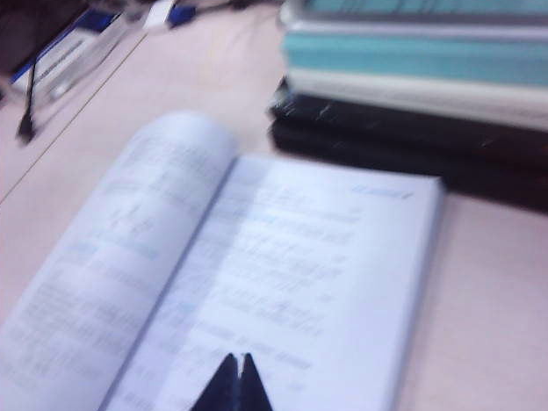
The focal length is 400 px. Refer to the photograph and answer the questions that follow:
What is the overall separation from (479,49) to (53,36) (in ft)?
2.31

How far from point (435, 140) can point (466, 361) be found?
150mm

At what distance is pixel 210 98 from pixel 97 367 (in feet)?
1.03

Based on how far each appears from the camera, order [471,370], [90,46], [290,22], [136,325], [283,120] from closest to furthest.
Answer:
[471,370]
[136,325]
[290,22]
[283,120]
[90,46]

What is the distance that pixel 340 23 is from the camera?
11.91 inches

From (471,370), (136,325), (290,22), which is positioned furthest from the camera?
(290,22)

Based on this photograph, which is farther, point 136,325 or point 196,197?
point 196,197

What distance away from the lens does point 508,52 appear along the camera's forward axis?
0.24 meters

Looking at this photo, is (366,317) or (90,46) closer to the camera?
(366,317)

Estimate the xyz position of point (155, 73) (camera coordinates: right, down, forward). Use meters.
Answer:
(-0.162, -0.180, 0.549)

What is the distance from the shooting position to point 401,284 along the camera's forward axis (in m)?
0.27

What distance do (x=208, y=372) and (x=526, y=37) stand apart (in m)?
0.30

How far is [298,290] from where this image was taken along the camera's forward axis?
0.956ft

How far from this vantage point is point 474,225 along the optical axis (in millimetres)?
290

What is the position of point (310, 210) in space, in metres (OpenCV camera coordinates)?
(0.030, 0.004, 0.326)

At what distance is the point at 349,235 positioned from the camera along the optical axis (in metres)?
0.30

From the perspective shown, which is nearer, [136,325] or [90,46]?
[136,325]

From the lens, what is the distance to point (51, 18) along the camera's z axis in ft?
2.42

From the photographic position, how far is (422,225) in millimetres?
286

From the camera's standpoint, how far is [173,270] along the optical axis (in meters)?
0.33

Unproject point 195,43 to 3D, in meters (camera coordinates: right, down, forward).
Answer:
(-0.109, -0.225, 0.557)

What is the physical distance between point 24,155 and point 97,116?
0.11 m

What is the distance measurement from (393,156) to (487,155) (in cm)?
6.6
